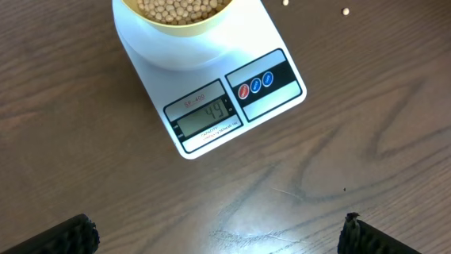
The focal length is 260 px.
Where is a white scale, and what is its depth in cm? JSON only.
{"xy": [214, 99], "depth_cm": 26.9}
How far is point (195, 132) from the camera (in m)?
0.269
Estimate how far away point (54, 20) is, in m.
0.294
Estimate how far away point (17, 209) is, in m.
0.280
